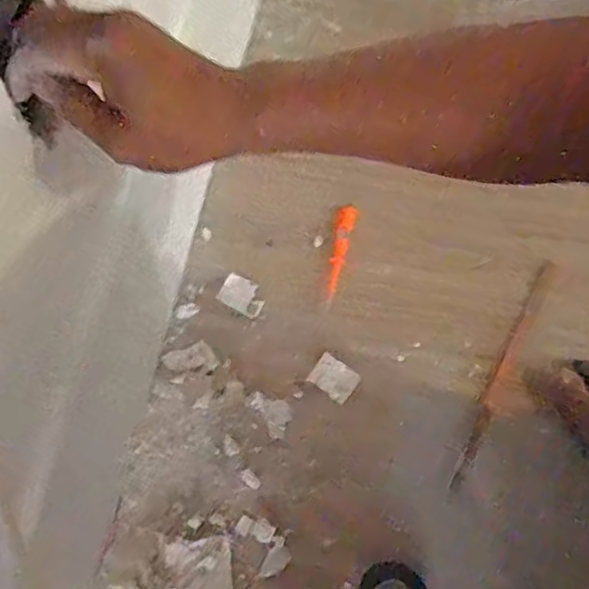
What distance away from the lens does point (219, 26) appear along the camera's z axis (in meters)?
0.856

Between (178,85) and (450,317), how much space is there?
434mm

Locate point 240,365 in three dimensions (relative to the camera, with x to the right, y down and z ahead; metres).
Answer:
(-0.057, 0.078, 0.661)

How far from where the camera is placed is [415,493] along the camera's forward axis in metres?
0.616

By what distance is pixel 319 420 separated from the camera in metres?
0.647

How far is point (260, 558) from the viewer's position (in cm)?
60.0

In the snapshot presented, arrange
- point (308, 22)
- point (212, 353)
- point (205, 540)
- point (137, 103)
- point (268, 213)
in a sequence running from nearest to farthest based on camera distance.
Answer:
point (137, 103) → point (205, 540) → point (212, 353) → point (268, 213) → point (308, 22)

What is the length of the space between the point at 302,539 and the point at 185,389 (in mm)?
198

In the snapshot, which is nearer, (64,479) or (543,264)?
(64,479)

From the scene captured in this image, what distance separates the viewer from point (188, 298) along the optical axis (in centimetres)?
69.5

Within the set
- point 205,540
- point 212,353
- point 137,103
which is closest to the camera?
point 137,103

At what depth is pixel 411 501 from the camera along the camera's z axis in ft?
2.017

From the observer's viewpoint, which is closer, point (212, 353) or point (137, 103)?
point (137, 103)

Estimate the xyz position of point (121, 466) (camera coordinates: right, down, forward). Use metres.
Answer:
(-0.180, 0.181, 0.641)

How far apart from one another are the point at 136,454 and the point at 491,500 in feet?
1.208

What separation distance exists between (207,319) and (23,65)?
0.367 metres

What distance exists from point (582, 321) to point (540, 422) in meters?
0.134

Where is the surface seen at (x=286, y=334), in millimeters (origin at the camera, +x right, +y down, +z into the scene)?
(-9, 45, 676)

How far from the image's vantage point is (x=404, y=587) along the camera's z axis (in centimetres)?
58.3

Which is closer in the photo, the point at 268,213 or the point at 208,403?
the point at 208,403

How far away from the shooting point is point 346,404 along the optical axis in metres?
0.653

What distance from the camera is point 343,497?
0.621 metres

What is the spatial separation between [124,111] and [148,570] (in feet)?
1.463
